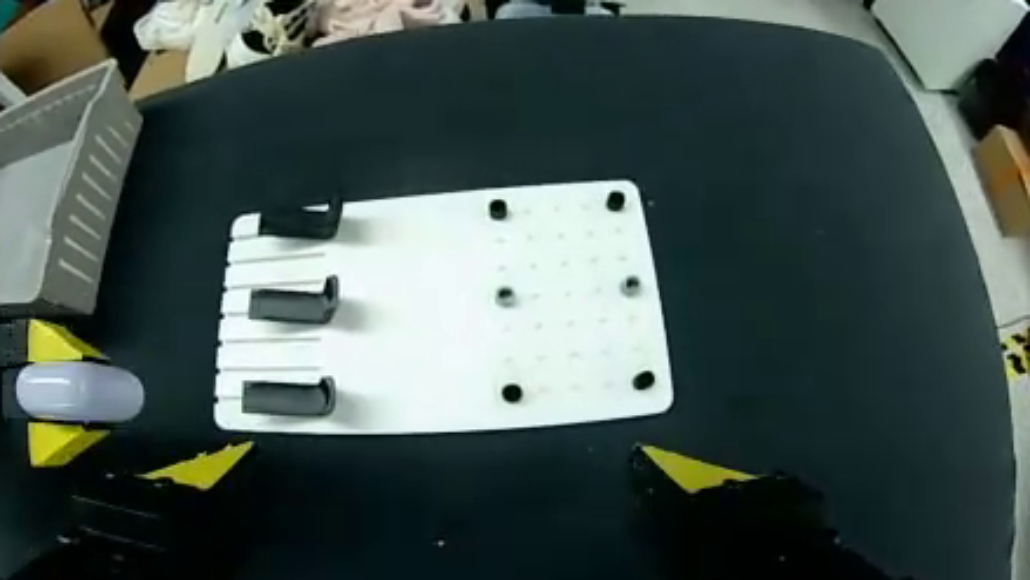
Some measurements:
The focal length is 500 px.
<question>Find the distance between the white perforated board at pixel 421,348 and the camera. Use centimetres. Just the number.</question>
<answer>30.5</answer>
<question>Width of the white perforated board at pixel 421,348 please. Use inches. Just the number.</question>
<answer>6.2</answer>
